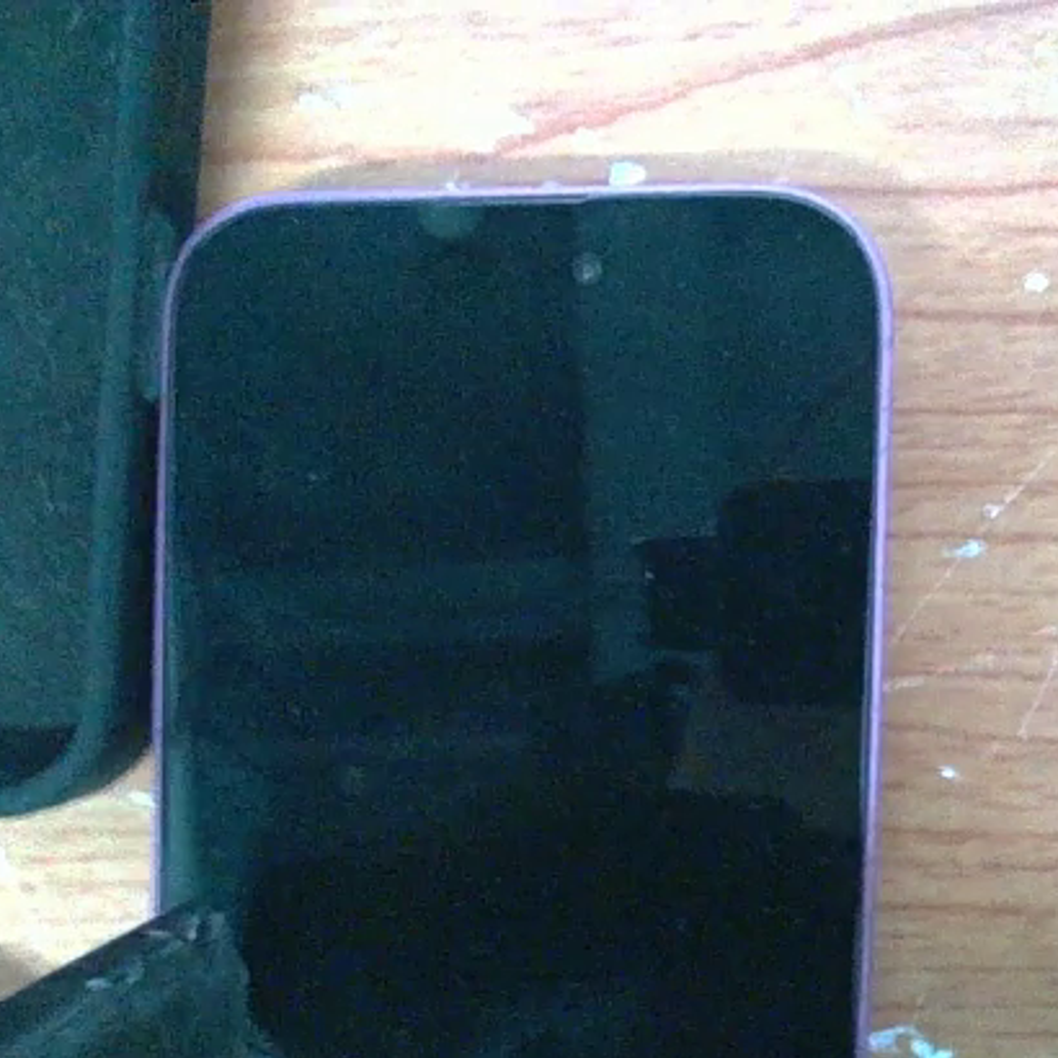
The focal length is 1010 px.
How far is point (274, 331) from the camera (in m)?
0.102
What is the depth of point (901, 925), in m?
0.102
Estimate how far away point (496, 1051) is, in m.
0.100
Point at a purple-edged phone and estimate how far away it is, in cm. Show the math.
Position in the image: (525, 698)
Edge pixels: (161, 697), (873, 717)
Size in pixels = √((873 − 161)² + (717 − 697)²) = 712 px
Physical size ≈ 7.2 cm
Distance from the camera = focal length × physical size ÷ size in pixels = 1010 × 7.2 ÷ 712 = 10.2 cm
